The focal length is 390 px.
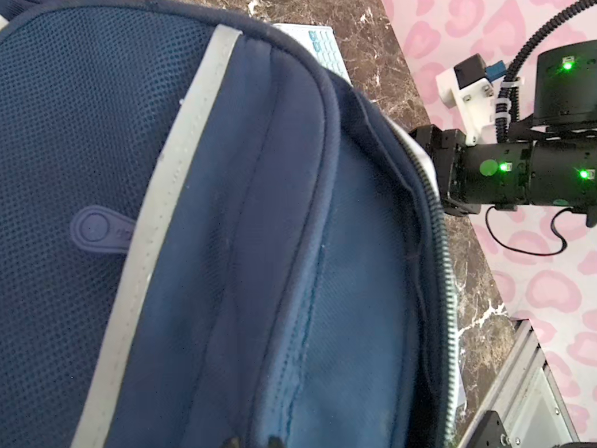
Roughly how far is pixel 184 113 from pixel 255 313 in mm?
66

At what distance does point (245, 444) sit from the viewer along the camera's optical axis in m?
0.079

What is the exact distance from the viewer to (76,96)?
0.132m

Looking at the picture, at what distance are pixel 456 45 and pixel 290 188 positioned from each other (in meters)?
0.674

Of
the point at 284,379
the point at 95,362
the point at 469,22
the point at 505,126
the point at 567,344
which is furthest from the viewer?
the point at 567,344

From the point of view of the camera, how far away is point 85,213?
119 millimetres

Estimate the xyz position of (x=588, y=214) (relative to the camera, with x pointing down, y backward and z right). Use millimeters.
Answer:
(-7, -362, 243)

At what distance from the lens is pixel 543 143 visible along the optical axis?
0.373 m

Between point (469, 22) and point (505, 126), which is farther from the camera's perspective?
point (469, 22)

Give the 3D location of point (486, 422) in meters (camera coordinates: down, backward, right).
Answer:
(0.243, -0.527, 0.241)

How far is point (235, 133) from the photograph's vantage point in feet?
0.389

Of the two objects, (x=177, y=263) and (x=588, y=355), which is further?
(x=588, y=355)

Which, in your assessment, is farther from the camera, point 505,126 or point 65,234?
point 505,126

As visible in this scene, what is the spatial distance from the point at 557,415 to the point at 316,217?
0.786 meters

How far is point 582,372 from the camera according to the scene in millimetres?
705

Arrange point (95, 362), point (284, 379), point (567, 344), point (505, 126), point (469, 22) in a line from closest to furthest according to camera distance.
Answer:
point (284, 379) < point (95, 362) < point (505, 126) < point (469, 22) < point (567, 344)

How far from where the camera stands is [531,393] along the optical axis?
640mm

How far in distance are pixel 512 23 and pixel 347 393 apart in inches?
26.60

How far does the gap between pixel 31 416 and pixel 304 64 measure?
0.417 ft

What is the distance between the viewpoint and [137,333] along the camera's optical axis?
4.03 inches

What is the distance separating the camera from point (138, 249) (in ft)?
0.356

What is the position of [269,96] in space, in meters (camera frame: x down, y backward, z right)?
(-0.037, -0.121, -0.010)

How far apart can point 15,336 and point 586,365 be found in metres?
0.835
